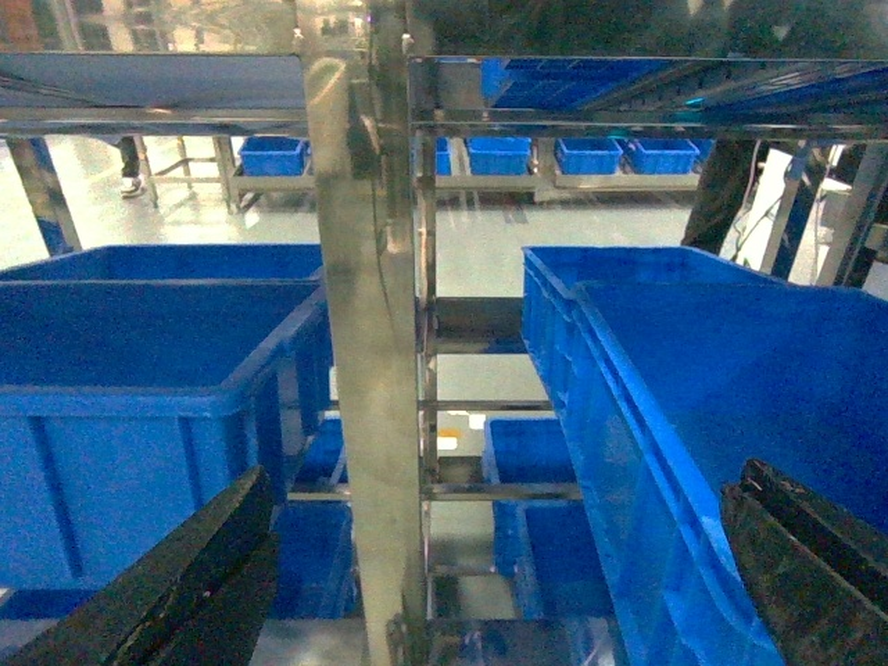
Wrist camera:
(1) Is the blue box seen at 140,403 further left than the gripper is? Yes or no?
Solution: yes
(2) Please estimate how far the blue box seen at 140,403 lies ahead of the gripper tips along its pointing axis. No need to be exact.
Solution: 22 centimetres
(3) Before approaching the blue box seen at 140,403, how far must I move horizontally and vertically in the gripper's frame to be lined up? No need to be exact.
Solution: left by 21 centimetres and down by 15 centimetres
